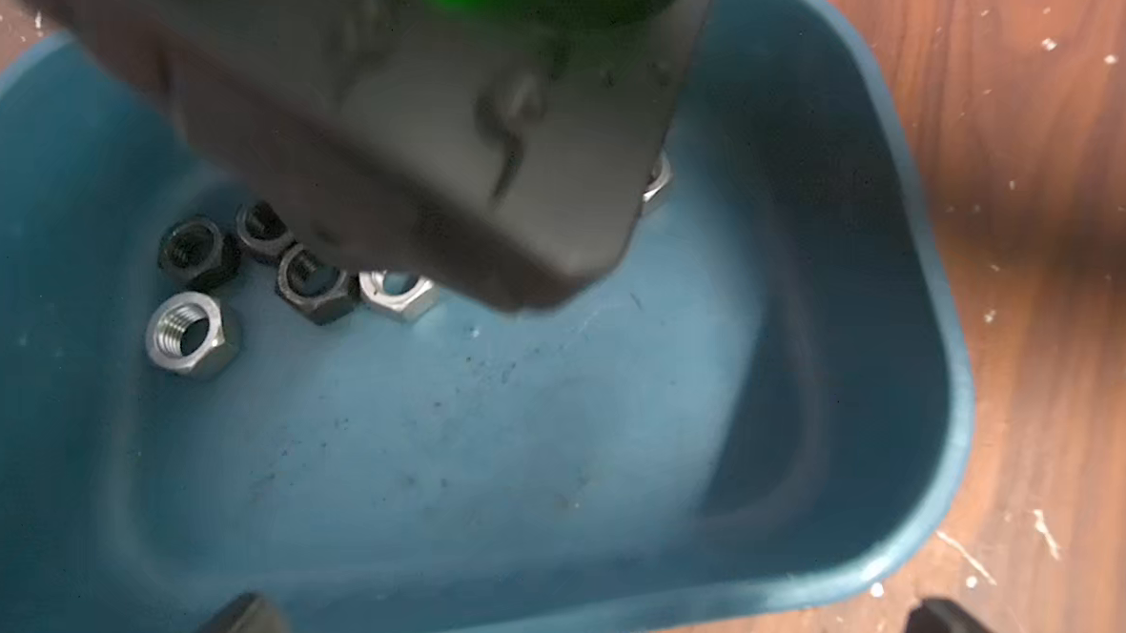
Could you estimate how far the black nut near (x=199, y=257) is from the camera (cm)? 21.8 centimeters
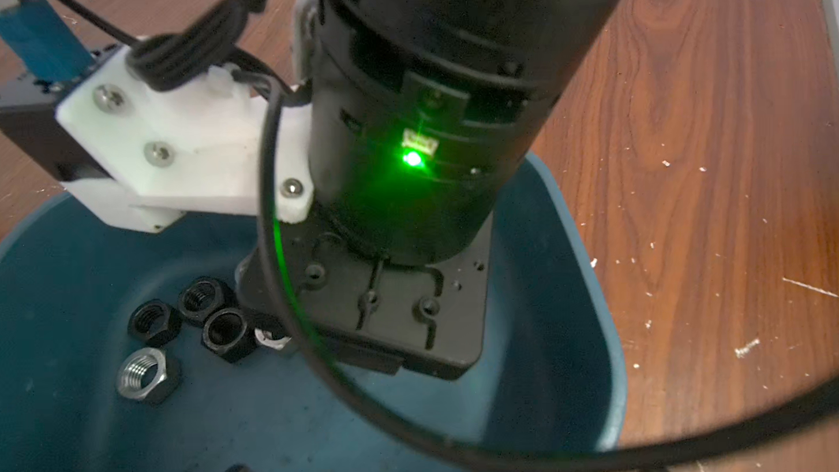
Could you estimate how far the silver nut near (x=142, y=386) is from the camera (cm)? 19.7 centimeters
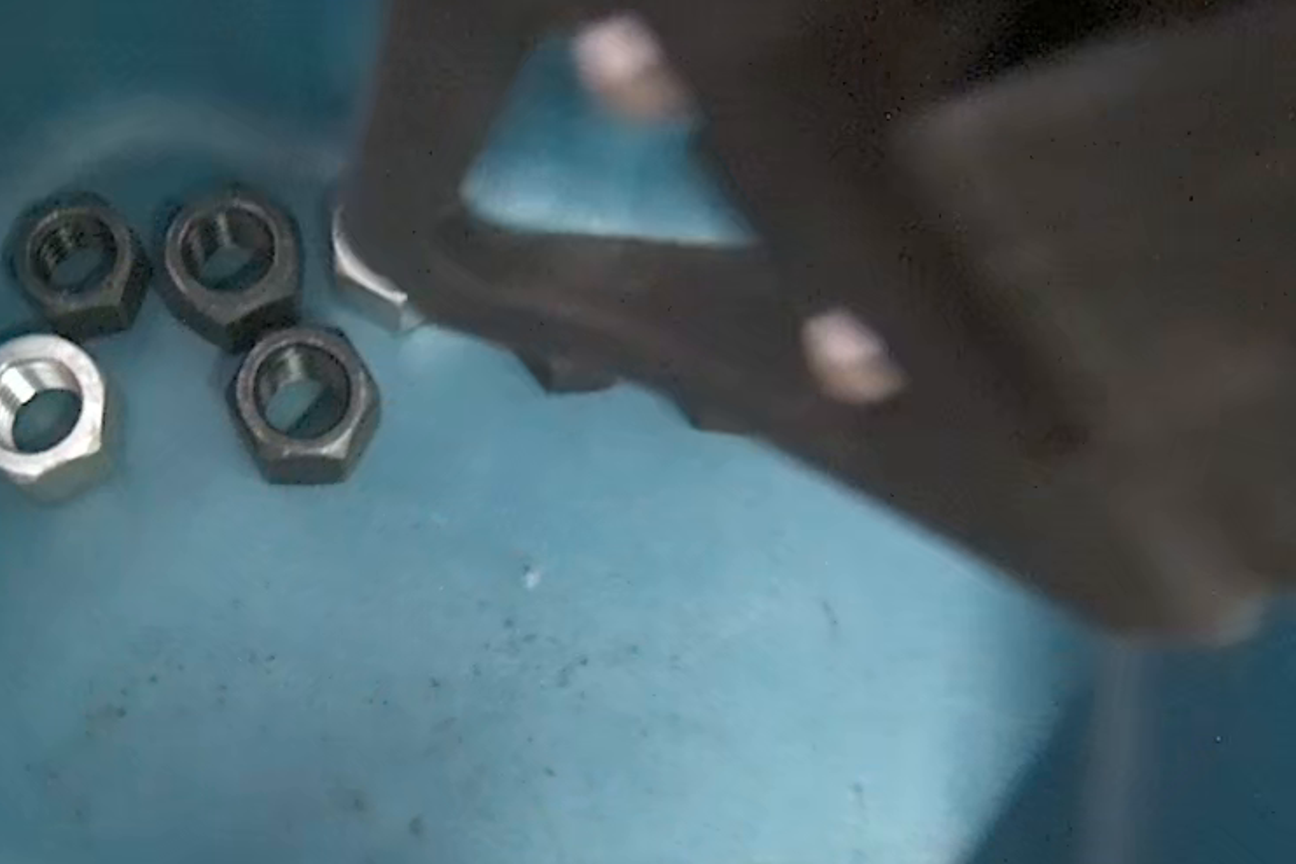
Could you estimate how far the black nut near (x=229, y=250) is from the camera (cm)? 21.8 centimeters
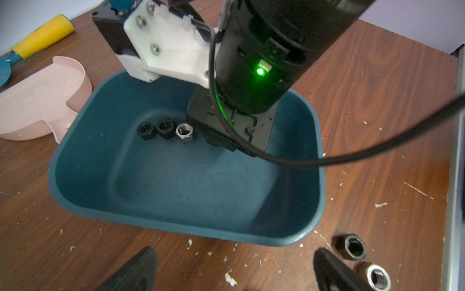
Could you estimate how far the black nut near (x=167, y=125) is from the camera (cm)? 23.3 centimeters
